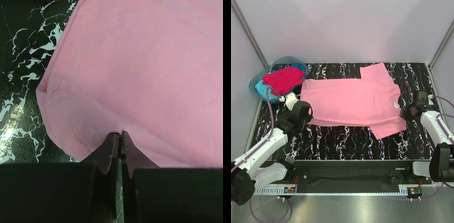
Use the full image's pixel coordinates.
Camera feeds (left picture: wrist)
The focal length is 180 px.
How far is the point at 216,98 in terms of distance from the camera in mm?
335

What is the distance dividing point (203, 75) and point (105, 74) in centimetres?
18.9

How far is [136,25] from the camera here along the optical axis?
292mm

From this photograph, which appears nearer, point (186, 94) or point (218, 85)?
point (186, 94)

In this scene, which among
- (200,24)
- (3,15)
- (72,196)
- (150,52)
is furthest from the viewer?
(200,24)

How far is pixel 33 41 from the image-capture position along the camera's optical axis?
9.89 inches

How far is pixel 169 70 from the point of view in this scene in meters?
0.307

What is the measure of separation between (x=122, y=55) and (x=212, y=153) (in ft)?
0.805

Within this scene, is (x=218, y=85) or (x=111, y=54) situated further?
(x=218, y=85)

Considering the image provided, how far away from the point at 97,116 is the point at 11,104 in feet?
0.376

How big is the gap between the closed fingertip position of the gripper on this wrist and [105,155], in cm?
5.7

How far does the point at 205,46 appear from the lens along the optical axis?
13.02 inches

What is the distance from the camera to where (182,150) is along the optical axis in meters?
0.311

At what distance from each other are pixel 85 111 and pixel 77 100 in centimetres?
1.8

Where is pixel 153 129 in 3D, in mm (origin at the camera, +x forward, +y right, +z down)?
(296, 70, 30)

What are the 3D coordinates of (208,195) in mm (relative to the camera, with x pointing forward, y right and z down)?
(30, 17, 15)

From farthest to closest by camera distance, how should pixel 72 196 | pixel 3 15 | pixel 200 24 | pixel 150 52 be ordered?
pixel 200 24, pixel 150 52, pixel 3 15, pixel 72 196

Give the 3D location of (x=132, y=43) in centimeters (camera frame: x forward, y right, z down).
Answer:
(28.9, 3.4, -10.9)

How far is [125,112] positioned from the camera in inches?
11.17

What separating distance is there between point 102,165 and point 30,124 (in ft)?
0.652

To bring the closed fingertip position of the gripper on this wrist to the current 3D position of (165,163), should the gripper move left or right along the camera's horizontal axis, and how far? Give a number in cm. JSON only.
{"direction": "right", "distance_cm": 8.3}

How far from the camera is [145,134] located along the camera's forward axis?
29.1 cm

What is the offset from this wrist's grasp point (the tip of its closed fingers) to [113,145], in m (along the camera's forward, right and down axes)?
(-0.042, -0.007, -0.001)

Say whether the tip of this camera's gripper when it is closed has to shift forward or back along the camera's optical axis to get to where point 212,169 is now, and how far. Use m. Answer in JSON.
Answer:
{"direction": "back", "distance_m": 0.116}

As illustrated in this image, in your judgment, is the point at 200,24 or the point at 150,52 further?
the point at 200,24

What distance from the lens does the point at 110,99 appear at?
0.276 metres

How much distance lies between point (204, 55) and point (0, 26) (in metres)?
0.329
